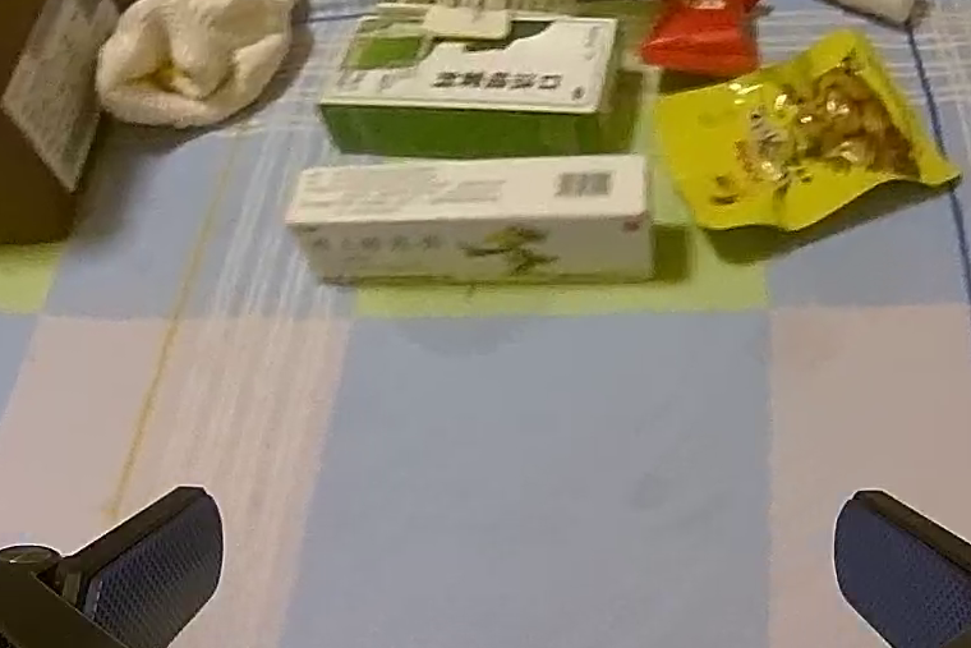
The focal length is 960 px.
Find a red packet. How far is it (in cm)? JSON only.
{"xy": [703, 23], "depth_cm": 38.2}
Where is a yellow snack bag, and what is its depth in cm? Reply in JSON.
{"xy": [800, 141], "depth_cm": 34.6}
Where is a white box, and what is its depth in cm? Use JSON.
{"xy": [474, 224], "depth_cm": 32.2}
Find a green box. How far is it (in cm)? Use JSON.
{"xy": [468, 90], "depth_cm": 36.7}
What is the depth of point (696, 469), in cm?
29.5
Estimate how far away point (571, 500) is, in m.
0.295
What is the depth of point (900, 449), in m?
0.287
